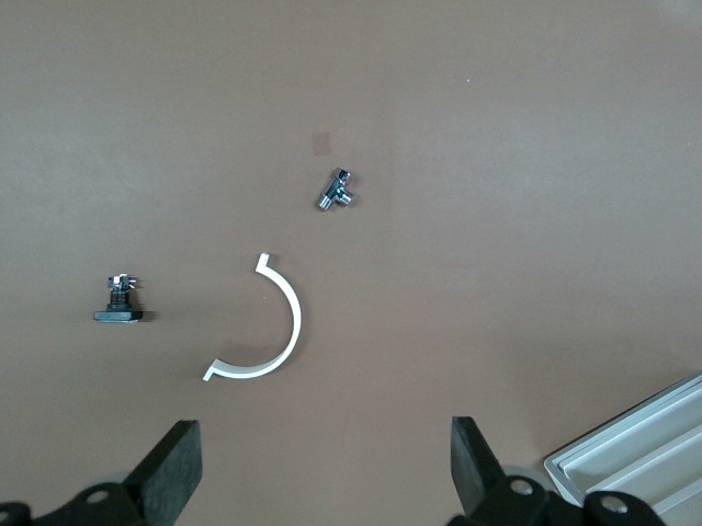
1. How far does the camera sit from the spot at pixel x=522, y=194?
58.6 cm
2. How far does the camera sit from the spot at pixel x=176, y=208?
57.5 cm
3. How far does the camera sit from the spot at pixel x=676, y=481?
50.6 cm
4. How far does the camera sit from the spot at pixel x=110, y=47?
54.9 cm
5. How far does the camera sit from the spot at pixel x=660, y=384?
62.2 cm
